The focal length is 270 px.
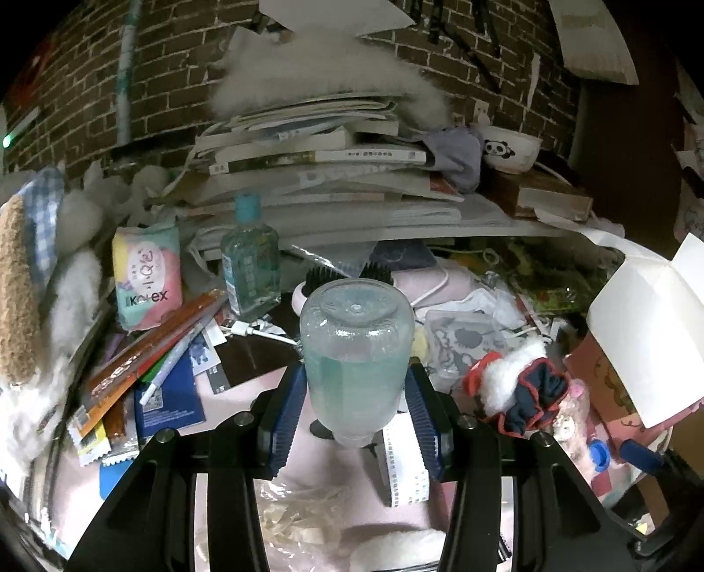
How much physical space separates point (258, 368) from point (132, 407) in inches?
4.44

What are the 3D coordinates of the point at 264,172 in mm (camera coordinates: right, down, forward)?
(-96, -141, 264)

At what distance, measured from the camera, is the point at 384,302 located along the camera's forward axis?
110 millimetres

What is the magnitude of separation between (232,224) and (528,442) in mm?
288

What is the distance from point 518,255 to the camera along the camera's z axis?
0.358m

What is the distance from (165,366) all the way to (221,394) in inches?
2.16

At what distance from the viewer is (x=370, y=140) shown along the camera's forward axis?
298 millimetres

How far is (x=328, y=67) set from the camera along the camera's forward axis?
0.267 metres

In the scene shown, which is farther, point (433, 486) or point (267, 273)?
point (267, 273)

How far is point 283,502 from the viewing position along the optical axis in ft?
0.410

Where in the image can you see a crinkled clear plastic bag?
(299,515)

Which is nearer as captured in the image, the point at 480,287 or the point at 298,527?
the point at 298,527

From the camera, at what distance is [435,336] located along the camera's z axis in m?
0.246

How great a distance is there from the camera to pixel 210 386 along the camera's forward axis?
7.16 inches

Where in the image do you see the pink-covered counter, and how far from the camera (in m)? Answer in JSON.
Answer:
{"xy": [238, 396], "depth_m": 0.180}

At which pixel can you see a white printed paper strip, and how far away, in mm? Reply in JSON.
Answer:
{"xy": [405, 462], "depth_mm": 135}

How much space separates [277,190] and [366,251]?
0.109m

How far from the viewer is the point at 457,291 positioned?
10.82 inches

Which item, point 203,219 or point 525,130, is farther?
point 525,130

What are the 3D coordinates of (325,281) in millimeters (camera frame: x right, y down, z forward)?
(-22, -16, 235)
